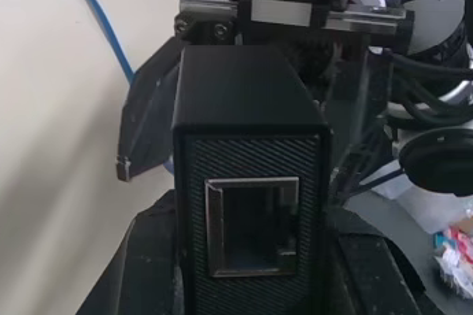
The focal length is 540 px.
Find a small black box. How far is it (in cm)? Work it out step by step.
Pixel: (248, 249)
Edge pixels: (180, 252), (321, 252)
Span in pixels = 321 - 180 = 141 px
Physical span ≈ 2.0 cm
Depth = focal length · physical span / span in pixels = 540 · 2.0 / 141 = 7.7 cm
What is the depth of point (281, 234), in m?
0.076
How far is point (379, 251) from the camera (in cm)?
7.6
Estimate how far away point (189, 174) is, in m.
0.075
